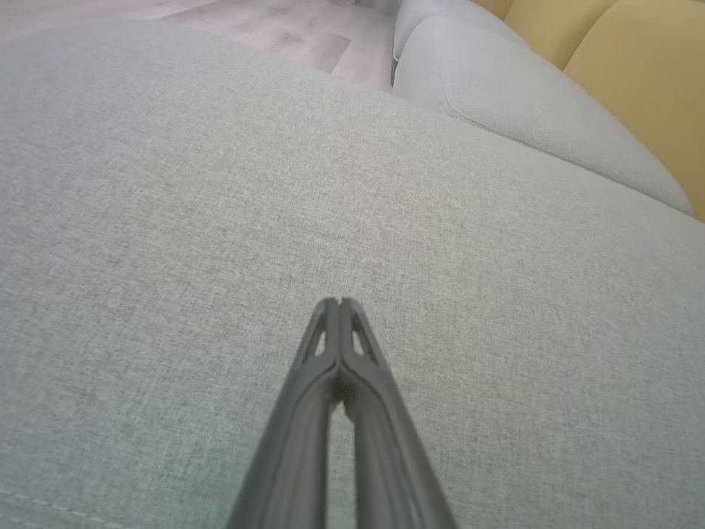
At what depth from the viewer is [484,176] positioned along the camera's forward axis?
0.307m

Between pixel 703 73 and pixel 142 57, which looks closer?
pixel 142 57

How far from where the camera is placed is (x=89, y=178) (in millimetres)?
179

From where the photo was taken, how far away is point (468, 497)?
141 millimetres

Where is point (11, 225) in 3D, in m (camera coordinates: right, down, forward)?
(-0.154, -0.018, 0.151)

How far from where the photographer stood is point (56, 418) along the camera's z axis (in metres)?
0.117

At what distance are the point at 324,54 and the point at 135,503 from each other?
197.6cm

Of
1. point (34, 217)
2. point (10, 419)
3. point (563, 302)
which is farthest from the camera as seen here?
point (563, 302)

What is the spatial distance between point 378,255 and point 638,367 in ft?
0.545

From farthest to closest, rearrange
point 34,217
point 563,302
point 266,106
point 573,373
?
point 266,106 > point 563,302 > point 573,373 > point 34,217

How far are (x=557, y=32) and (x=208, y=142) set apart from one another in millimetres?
1895

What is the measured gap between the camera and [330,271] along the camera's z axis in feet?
0.608

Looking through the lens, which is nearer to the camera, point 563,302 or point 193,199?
point 193,199

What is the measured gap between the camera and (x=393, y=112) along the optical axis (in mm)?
363

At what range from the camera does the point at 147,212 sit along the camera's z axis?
175 mm

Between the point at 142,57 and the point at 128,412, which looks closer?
the point at 128,412

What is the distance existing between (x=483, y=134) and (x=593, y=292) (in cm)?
22.8

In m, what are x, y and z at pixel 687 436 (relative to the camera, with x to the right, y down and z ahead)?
(0.184, 0.094, 0.190)

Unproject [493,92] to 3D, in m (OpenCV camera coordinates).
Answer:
(0.258, -0.314, 0.672)

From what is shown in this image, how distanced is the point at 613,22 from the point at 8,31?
1.950 meters

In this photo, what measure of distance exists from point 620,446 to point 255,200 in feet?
0.750

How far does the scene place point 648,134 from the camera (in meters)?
0.914

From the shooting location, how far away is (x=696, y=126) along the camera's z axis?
0.791 m
